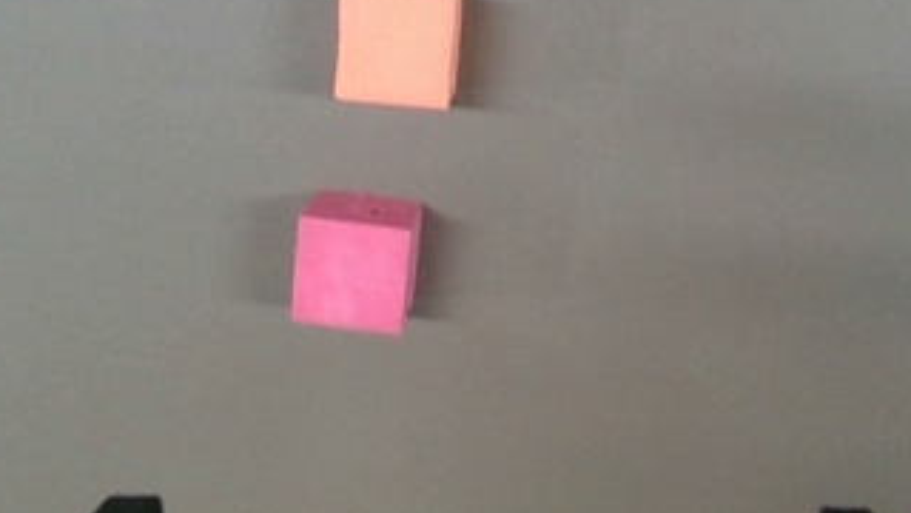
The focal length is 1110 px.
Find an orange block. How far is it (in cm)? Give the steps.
Position in the image: (397, 27)
Endpoints: (338, 39), (458, 48)
Span in the image = sqrt((458 - 338)^2 + (48 - 39)^2) = 120 px
Physical span: about 6.0 cm
Distance from the camera = focal length * physical span / span in the image = 1110 * 6.0 / 120 = 55.5 cm
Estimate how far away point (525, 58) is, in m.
0.628
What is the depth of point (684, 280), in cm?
65.4
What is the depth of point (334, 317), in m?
0.593
